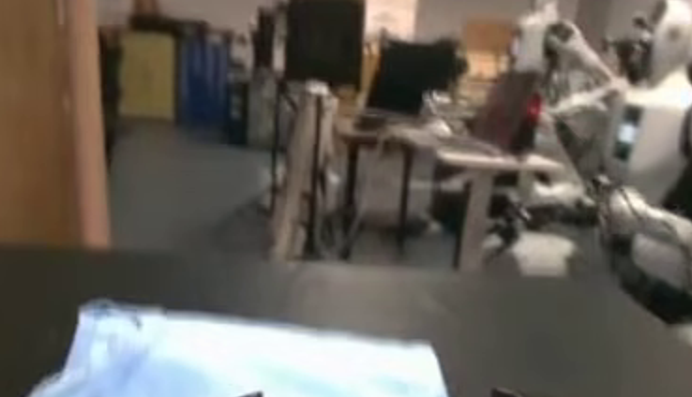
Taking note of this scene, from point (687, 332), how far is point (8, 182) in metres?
2.245

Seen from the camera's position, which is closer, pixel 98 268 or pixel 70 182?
pixel 98 268

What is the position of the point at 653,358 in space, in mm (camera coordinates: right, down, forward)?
(296, 154, 576)

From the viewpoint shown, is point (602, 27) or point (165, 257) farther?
point (602, 27)

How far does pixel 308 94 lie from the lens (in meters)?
2.631

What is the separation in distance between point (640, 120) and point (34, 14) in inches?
72.75

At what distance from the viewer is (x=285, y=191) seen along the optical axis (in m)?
2.905

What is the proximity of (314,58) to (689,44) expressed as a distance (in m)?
1.257

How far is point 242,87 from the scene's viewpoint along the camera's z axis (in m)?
6.638

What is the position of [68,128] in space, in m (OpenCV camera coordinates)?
(-0.912, -0.227, 2.052)

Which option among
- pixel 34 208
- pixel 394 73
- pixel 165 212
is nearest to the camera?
pixel 34 208

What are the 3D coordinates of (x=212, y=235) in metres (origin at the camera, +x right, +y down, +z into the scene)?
(-0.779, 0.219, 3.606)

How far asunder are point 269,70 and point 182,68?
14.271 ft

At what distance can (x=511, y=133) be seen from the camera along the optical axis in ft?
5.972

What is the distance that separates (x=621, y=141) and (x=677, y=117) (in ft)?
0.588

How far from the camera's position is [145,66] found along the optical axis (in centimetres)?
724.9

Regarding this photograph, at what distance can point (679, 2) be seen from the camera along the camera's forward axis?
1786 millimetres

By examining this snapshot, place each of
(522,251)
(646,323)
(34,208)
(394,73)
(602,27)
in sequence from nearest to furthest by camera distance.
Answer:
(646,323)
(34,208)
(522,251)
(394,73)
(602,27)

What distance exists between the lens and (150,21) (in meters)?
7.334

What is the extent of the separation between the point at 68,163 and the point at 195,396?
1.908m

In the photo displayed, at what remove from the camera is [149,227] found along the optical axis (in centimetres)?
367.3

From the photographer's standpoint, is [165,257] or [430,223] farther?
[430,223]

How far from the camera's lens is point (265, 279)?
69.0cm
